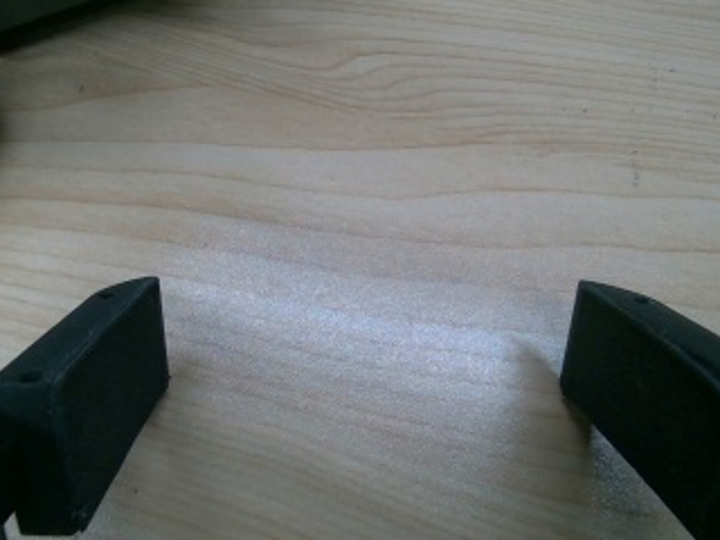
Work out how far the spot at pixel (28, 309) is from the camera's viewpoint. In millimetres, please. 67 mm
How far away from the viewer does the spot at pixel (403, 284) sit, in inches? 2.9 in
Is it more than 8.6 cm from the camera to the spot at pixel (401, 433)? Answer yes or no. no
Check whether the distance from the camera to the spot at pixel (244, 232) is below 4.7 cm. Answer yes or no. no
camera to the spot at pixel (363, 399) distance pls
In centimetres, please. 6.5 cm
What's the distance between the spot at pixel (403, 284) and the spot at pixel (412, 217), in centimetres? 1.3 cm
